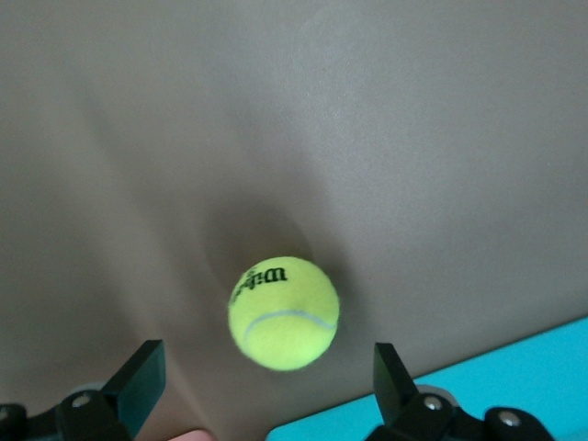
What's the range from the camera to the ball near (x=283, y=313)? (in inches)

roughly 7.2 in

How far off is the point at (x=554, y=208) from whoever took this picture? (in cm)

roughly 23.8 cm

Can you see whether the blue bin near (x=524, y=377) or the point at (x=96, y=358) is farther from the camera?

the point at (x=96, y=358)

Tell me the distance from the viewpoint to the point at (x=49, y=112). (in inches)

roughly 9.0 in

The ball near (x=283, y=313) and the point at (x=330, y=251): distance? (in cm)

roughly 7.4 cm

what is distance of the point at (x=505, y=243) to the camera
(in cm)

roughly 24.2 cm

